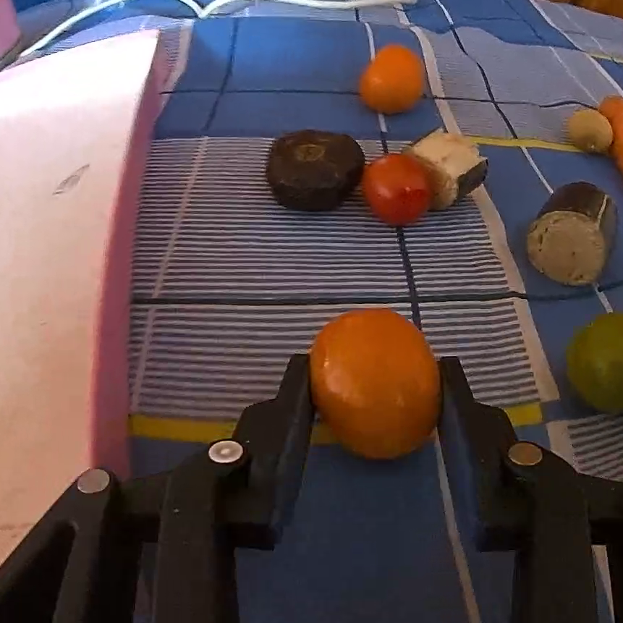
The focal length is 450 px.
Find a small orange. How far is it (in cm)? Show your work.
Position in the image: (374, 365)
Edges: (310, 383), (439, 383)
Size in pixels = 439 - 310 = 129 px
Physical size: about 3.1 cm
Distance = focal length * physical size / size in pixels = 450 * 3.1 / 129 = 10.8 cm
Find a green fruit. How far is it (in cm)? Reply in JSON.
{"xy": [615, 355], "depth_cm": 11.9}
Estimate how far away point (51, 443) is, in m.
0.10
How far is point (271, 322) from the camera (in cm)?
14.5
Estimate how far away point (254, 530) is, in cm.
6.3
